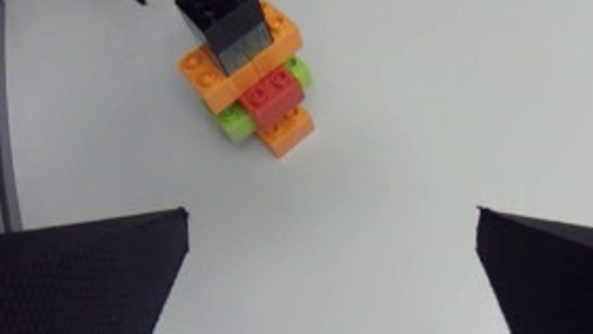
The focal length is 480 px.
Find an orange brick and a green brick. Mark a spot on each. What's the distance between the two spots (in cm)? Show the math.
Orange brick: at (280, 136), depth ≈ 28.6 cm
Green brick: at (295, 63), depth ≈ 28.6 cm
Gap in the image plane ≈ 4.5 cm
Depth gap = 28.6 - 28.6 = 0.0 cm
Distance = √(gap in the image plane² + depth gap²) = √(4.5² + 0.0²) = 4.5 cm
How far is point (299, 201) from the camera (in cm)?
28.4
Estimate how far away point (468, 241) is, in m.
0.259
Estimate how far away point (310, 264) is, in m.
0.263
